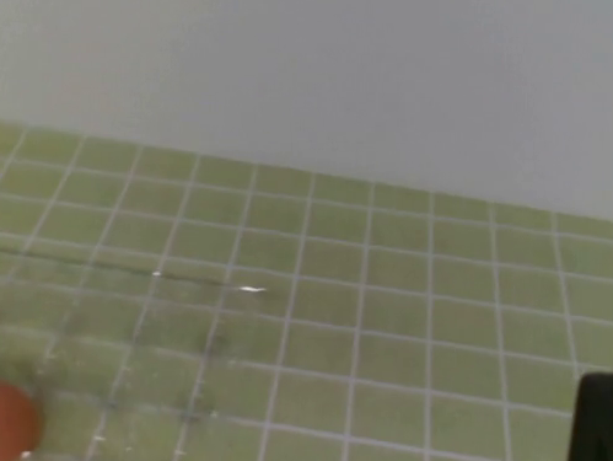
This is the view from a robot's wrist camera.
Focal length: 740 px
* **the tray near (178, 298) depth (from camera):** 50.7 cm
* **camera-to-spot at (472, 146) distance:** 56.0 cm
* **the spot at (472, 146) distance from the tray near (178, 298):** 24.6 cm
